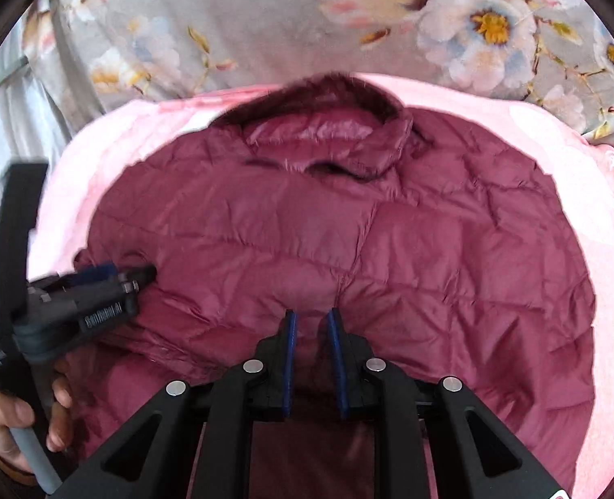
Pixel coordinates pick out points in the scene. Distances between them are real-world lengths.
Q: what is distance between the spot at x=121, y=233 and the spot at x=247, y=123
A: Around 20.9 cm.
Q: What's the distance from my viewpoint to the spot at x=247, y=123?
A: Around 29.8 cm.
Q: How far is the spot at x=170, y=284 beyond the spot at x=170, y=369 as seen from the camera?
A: Around 3.9 cm.
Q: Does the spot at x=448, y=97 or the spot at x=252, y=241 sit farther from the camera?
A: The spot at x=448, y=97.
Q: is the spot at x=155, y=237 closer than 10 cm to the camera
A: No.
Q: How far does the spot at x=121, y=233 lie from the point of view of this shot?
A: Around 22.1 cm.
